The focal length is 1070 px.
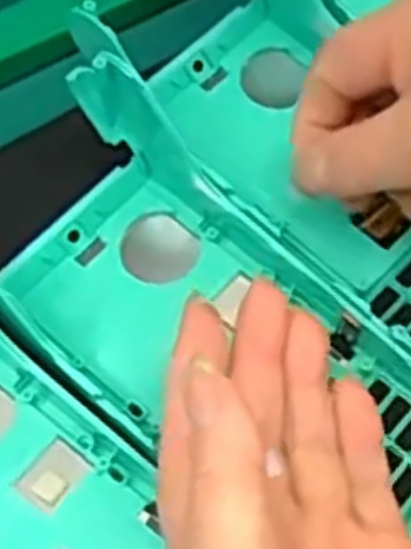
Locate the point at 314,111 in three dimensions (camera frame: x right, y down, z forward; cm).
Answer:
(3.4, -5.1, 32.9)

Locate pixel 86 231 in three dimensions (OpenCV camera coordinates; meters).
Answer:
(-0.041, -0.015, 0.367)

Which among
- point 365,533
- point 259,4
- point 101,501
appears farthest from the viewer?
point 259,4

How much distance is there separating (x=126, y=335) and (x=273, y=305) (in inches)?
2.46

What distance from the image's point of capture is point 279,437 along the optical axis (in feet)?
0.976

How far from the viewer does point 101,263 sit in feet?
1.193

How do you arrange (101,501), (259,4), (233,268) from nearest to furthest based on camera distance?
1. (101,501)
2. (233,268)
3. (259,4)

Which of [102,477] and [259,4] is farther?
[259,4]

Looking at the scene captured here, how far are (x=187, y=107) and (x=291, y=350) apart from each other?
0.384ft

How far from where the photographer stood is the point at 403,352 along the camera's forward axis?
1.077 ft

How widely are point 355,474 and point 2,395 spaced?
0.378 ft

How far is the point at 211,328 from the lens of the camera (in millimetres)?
307

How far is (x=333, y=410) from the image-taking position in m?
0.306

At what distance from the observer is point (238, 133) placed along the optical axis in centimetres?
38.2

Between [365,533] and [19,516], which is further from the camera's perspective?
[19,516]

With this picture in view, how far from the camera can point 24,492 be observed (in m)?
0.328

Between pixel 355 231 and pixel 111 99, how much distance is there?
9.2 cm

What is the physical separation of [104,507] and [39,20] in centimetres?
18.8

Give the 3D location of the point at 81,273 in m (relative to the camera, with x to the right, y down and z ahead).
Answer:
(-0.041, 0.000, 0.361)

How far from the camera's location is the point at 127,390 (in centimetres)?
34.1

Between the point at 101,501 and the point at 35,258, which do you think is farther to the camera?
the point at 35,258

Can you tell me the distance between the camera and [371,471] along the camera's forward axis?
300 millimetres

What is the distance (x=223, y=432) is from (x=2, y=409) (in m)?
0.111
